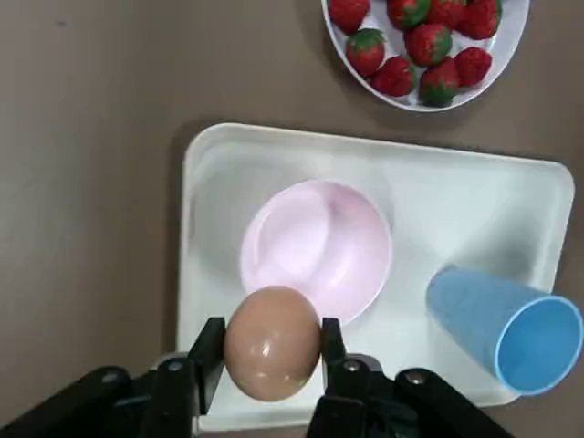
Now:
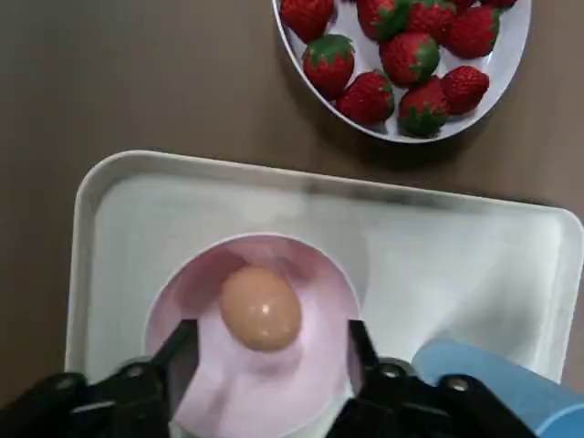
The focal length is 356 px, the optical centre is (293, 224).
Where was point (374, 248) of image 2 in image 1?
[400, 195]
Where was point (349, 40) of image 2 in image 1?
[381, 32]
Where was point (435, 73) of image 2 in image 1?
[448, 54]
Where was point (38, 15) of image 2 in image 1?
[155, 28]
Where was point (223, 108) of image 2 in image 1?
[285, 89]
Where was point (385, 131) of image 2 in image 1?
[408, 103]
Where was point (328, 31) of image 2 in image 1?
[364, 24]
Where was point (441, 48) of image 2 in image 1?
[453, 33]
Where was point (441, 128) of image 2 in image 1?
[453, 98]
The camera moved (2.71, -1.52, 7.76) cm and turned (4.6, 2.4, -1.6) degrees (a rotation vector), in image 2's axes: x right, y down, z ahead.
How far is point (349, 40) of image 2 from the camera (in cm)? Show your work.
Match in image 1: (381, 32)
Lens distortion: small
Without the rotation = (381, 32) rotated by (-4.6, -2.4, 1.6) degrees = (367, 71)
Parallax in y = 71 − 40 = 31 px
Pixels from centre = 71 − 224 = -153 px
Depth = (focal length × move down − pixels from centre × move ahead) / parallax = (356 × (-1.52) − (-153) × 7.76) / 31 = (-541.12 − (-1187.28)) / 31 = 646.16 / 31 = 20.8 cm
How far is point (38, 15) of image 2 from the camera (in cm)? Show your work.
Match in image 1: (155, 28)
Lens distortion: small
Without the rotation = (155, 28) rotated by (-4.6, -2.4, 1.6) degrees = (149, 57)
Parallax in x = 149 − 38 = 111 px
Pixels from centre = 149 − 293 = -144 px
Depth = (focal length × move right − pixels from centre × move ahead) / parallax = (356 × 2.71 − (-144) × 7.76) / 111 = (964.76 − (-1117.44)) / 111 = 2082.2 / 111 = 18.8 cm
